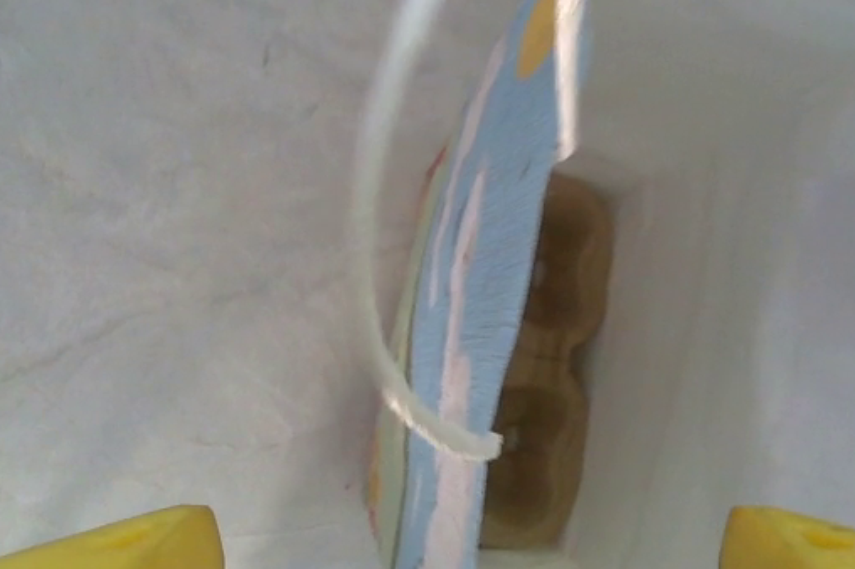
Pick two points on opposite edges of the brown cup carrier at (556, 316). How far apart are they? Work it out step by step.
True size ≈ 21.1 cm
Opposite edges: (523, 548), (576, 181)
Size in the image = √((576 - 523)² + (548 - 181)²) = 371 px
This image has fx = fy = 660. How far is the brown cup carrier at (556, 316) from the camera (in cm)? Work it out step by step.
Distance = focal length × true size / size in the image = 660 × 21.1 / 371 = 37.5 cm
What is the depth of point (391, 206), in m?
0.41
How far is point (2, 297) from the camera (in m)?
0.36
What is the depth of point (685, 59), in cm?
22.8
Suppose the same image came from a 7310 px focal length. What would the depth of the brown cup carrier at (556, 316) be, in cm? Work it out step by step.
Distance = focal length × true size / size in the image = 7310 × 21.1 / 371 = 415.7 cm
